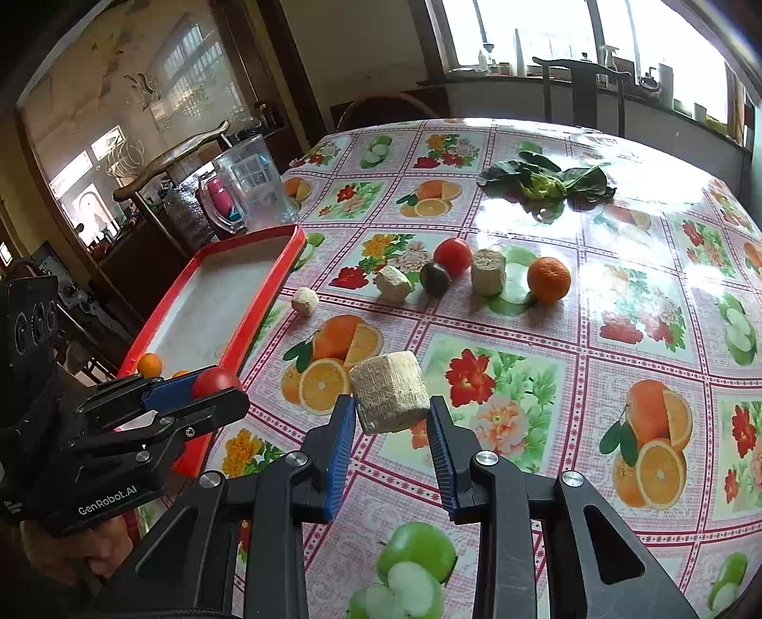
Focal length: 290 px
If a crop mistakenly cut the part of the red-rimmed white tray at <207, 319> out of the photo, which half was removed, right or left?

left

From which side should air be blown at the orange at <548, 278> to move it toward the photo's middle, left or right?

right

